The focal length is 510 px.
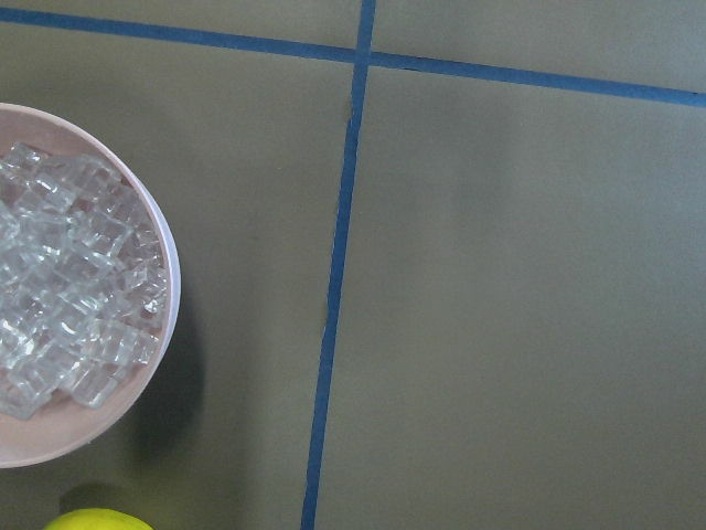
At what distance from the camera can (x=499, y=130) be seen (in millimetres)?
375

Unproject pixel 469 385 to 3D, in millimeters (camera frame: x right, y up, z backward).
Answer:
(86, -92, -383)

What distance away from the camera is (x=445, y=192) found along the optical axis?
1.235 ft

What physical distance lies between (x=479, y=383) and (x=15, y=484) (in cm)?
35.5

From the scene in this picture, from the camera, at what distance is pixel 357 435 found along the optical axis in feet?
1.258

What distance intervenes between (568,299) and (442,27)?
0.221m

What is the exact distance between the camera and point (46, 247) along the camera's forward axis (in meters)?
0.317

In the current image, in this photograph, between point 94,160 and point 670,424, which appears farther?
point 670,424

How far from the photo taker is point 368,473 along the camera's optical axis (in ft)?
1.263

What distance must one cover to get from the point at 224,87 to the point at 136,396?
0.221 meters

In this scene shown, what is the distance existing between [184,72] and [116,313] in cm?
17.8

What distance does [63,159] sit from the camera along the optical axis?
12.60 inches

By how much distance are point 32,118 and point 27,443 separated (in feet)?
0.633

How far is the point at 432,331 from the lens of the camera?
38.1 cm

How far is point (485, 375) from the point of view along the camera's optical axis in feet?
1.258

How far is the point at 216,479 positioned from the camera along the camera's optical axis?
0.383 m

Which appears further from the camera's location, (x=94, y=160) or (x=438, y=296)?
(x=438, y=296)

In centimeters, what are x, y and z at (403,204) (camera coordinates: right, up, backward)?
(3.6, 4.3, -37.6)

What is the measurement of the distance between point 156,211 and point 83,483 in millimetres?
236

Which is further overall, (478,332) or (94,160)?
(478,332)

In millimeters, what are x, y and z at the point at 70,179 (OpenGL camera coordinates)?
(-179, 53, -320)
